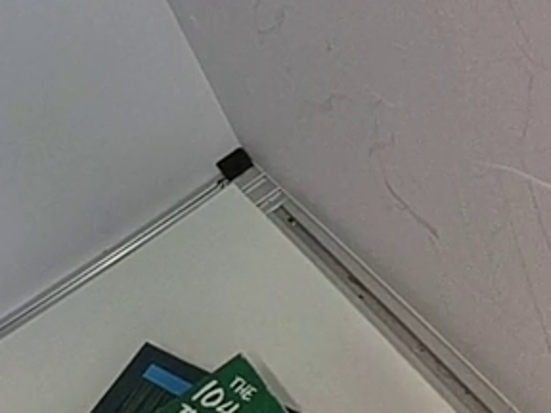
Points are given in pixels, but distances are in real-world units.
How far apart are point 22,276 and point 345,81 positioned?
0.41 m

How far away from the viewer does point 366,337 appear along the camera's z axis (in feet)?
1.46

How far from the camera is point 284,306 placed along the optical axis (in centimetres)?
48.8

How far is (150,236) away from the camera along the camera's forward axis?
615 mm

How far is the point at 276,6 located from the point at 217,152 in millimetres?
311

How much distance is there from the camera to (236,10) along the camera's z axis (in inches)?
15.98

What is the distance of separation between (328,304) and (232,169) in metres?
0.22

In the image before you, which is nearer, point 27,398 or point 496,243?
point 496,243

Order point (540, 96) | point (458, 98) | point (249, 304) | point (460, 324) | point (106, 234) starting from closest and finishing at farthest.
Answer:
1. point (540, 96)
2. point (458, 98)
3. point (460, 324)
4. point (249, 304)
5. point (106, 234)

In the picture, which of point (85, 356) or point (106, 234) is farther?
point (106, 234)

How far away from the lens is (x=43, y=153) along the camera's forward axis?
0.56 metres

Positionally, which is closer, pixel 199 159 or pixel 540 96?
pixel 540 96

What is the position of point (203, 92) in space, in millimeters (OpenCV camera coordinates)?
(-66, -106, 607)

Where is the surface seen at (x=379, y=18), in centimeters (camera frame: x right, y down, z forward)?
(4.4, -7.6, 26.2)

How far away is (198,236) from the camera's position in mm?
578

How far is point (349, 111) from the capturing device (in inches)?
14.00

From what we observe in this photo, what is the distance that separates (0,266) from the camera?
1.935ft

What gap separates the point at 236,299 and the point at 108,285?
13.3 cm

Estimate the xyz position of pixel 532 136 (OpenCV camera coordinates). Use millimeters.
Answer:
(91, -22, 220)

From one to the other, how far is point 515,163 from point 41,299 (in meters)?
0.49

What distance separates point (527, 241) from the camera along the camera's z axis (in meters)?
0.27

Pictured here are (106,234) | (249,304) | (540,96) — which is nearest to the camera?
(540,96)

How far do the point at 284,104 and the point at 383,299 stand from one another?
153 mm
